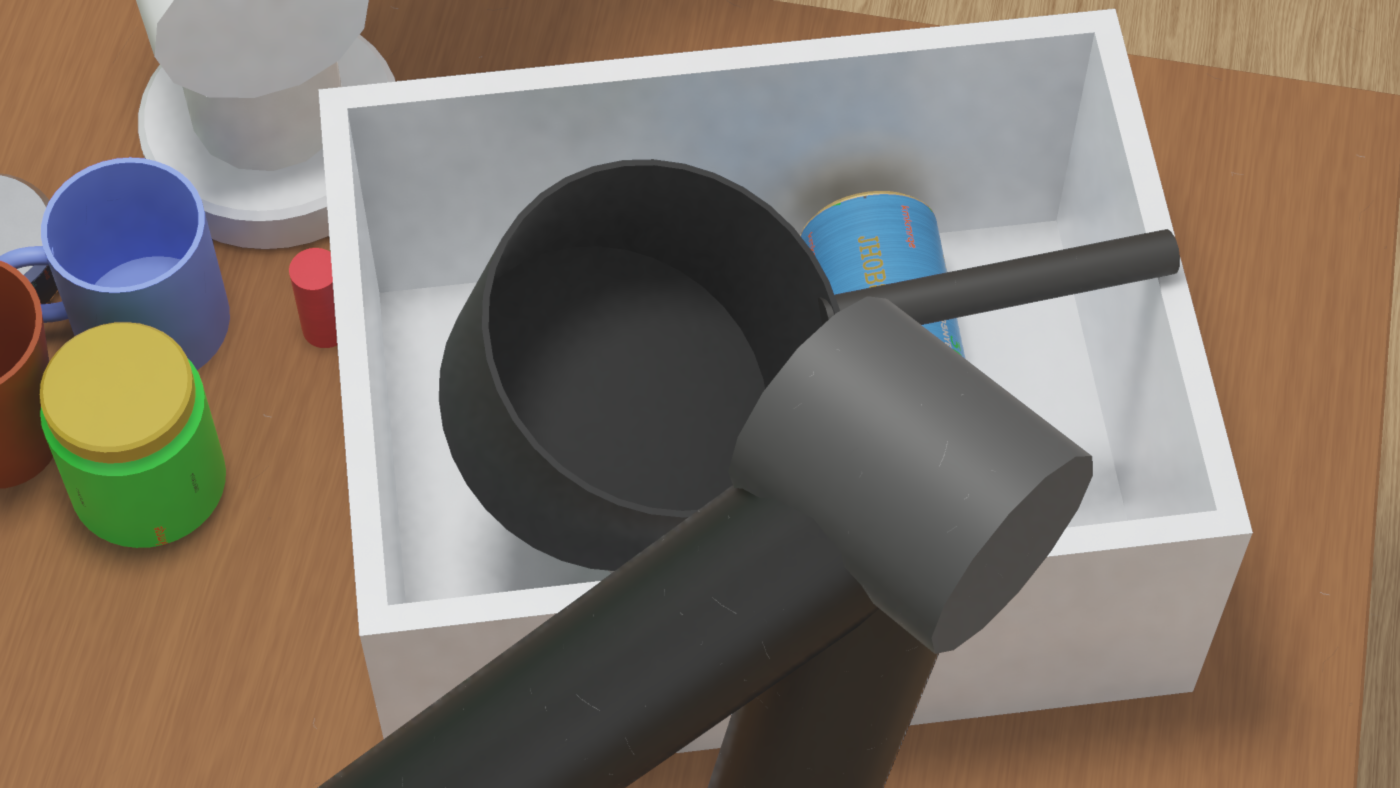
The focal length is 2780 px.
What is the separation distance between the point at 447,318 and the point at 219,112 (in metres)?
0.163

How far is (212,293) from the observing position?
145.6 cm

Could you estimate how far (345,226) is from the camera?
1.327 m

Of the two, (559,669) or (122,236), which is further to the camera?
(122,236)

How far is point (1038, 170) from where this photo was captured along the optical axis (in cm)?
148.7

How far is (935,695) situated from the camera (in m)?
1.353

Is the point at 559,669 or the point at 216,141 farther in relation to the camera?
the point at 216,141

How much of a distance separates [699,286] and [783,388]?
0.540 m

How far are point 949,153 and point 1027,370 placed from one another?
0.124 meters

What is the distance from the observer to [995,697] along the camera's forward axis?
1.365 metres

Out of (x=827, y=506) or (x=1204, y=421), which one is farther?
(x=1204, y=421)

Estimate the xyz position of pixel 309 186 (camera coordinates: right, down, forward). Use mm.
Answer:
(-211, -112, 1503)

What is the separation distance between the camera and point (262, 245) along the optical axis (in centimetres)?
151.6

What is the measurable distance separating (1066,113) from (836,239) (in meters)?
0.137

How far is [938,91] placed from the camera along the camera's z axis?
1.414 m

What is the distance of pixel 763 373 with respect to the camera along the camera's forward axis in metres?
1.343

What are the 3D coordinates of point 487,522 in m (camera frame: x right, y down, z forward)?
(-0.110, 0.066, 1.434)
